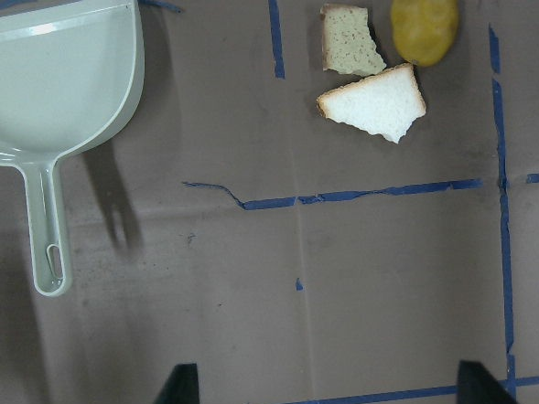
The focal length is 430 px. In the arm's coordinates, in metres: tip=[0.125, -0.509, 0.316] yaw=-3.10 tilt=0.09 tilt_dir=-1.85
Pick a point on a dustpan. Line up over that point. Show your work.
Dustpan: at (71, 69)
Going straight down, the gripper lands at: (298, 263)
Offset right in the image ≈ -0.238 m
Offset up in the image ≈ 0.217 m
Image right, in the arm's axes = (cos(yaw), sin(yaw)) = (cos(-3.10), sin(-3.10)) = (-0.999, -0.042)
Image up, in the arm's axes = (-sin(yaw), cos(yaw)) = (0.042, -0.999)
Move = offset right · image right + offset up · image up = -0.238 · (-0.999, -0.042) + 0.217 · (0.042, -0.999) = (0.247, -0.207) m
Goal = tip + move = (0.125, -0.509) + (0.247, -0.207) = (0.372, -0.716) m
Length of the move = √(0.247² + (-0.207)²) = 0.322 m
Lined up to begin with (within 0.02 m)? 0.322 ≥ 0.02, so no
